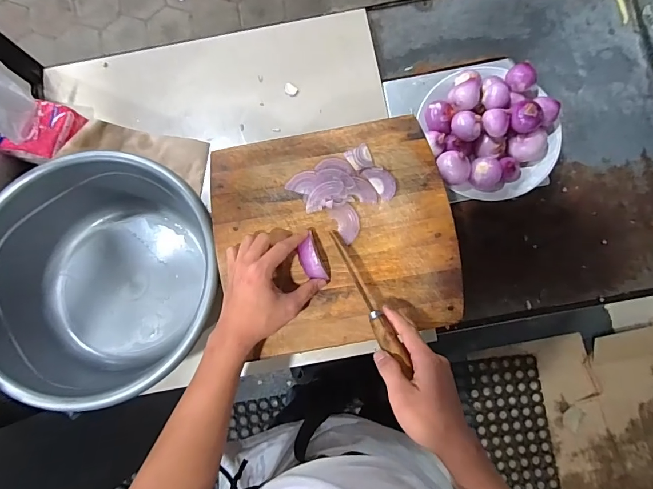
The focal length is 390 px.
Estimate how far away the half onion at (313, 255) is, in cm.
49.2
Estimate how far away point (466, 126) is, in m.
0.590
